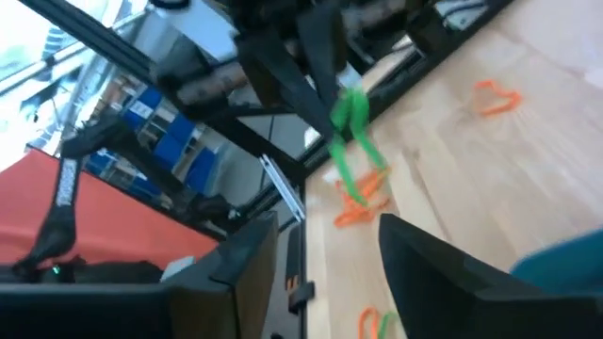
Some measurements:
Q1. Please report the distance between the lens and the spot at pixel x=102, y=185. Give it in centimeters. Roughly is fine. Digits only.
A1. 224

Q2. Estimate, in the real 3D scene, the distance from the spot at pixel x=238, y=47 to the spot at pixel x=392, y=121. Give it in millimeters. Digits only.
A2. 391

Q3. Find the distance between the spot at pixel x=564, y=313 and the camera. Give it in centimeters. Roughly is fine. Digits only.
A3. 4

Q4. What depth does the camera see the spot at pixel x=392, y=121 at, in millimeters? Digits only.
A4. 529

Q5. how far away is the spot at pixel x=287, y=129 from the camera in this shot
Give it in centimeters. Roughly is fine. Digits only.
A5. 337

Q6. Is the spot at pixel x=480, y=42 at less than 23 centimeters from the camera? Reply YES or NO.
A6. NO

